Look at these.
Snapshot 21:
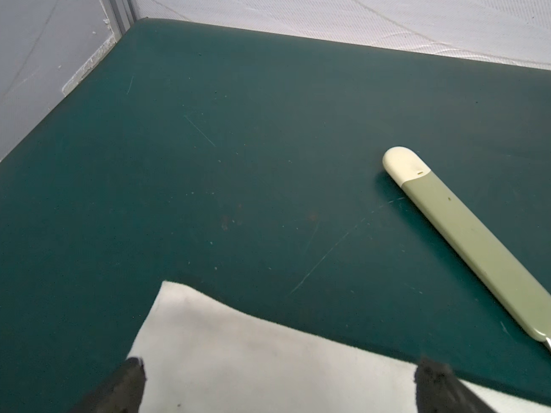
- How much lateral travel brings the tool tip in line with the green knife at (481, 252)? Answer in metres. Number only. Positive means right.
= 0.126
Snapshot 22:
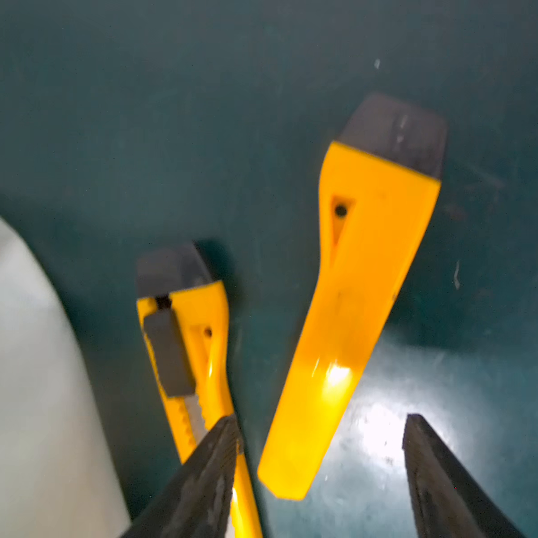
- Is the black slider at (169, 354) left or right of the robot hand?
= left
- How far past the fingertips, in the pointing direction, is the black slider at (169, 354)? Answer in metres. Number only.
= 0.032
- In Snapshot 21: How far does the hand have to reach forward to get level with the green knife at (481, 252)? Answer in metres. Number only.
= 0.088
